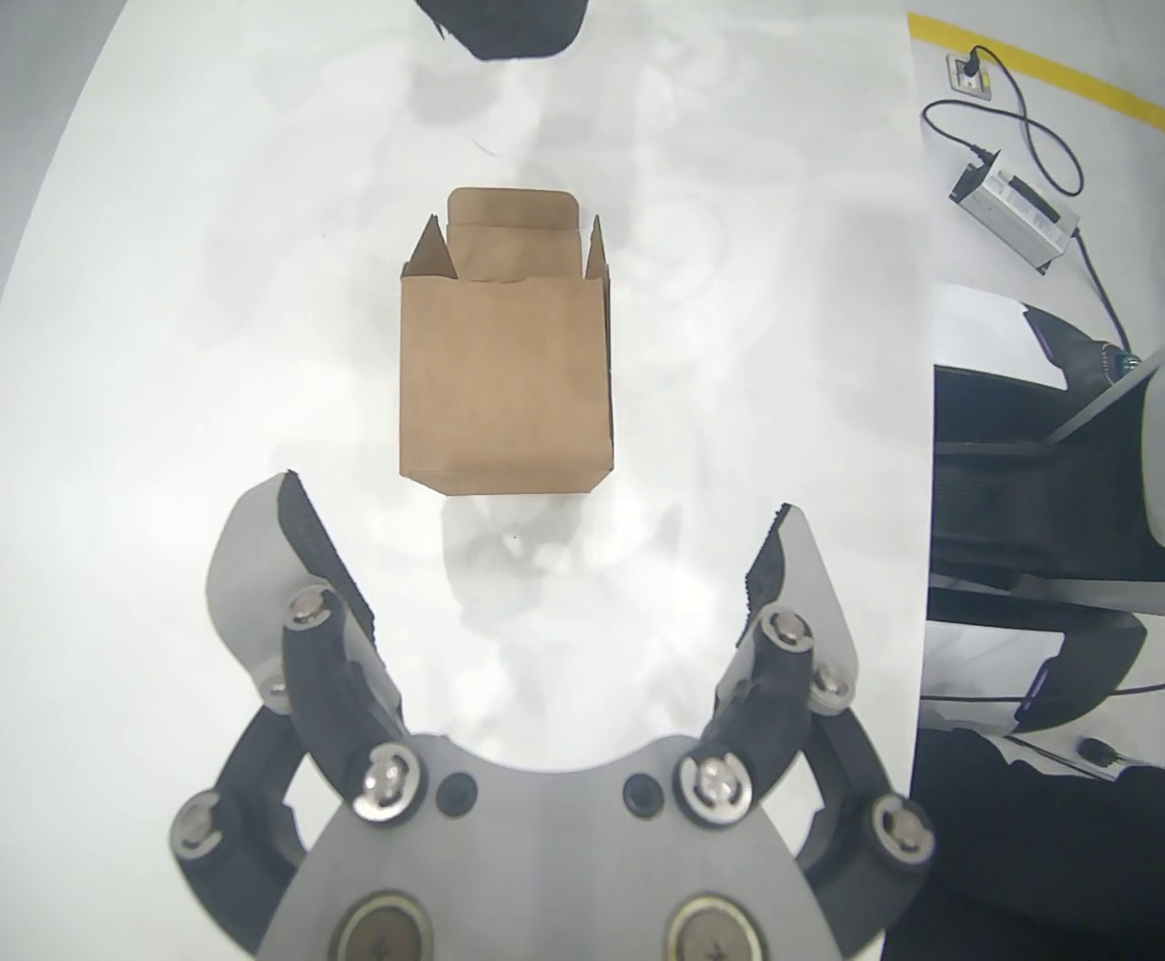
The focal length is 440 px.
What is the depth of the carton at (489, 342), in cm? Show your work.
Real size ≈ 8.3 cm
Endpoints: (400, 342), (610, 342)
Size in the image = 610 − 400 = 210 px
Distance = focal length × real size / size in the image = 440 × 8.3 / 210 = 17.4 cm
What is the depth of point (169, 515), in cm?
23.2
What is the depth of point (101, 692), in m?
0.22
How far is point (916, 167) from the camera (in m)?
0.28
